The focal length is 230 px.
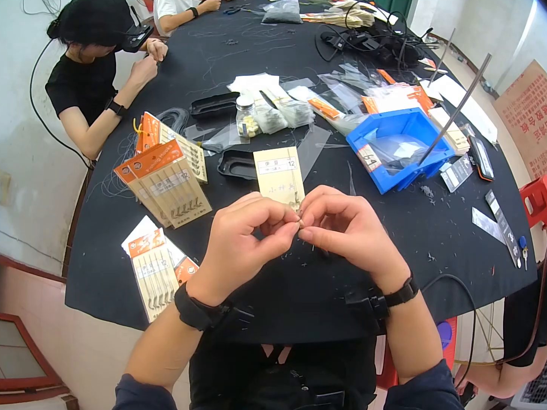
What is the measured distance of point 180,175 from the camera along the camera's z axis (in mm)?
300

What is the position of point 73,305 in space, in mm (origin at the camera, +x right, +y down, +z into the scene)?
(-372, 184, 279)

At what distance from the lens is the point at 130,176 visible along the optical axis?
0.850 feet

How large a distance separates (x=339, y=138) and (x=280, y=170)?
160mm

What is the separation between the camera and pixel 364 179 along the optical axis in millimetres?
391

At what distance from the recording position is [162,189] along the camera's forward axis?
298mm

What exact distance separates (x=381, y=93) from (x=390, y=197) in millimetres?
305

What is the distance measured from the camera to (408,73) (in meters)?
0.567

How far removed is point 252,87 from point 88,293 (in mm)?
548

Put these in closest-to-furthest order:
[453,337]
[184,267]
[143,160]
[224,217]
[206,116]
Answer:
1. [224,217]
2. [143,160]
3. [184,267]
4. [206,116]
5. [453,337]

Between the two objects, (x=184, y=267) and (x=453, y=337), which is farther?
(x=453, y=337)

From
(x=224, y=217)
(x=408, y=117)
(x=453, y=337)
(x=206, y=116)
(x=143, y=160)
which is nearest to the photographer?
(x=224, y=217)

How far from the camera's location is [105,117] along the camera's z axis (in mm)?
416

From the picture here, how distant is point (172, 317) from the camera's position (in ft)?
0.769

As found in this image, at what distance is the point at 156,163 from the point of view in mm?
270

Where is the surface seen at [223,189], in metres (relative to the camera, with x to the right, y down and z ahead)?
(-0.084, -0.027, 0.383)

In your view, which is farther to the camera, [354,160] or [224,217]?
[354,160]

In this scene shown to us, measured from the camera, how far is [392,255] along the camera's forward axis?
23.4cm

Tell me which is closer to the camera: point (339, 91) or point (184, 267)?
point (184, 267)

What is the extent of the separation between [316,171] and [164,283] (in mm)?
312

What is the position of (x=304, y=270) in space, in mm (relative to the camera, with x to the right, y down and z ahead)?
(45, 95, 325)

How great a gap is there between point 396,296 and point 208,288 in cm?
21.7

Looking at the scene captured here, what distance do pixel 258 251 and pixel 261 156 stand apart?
0.578 ft
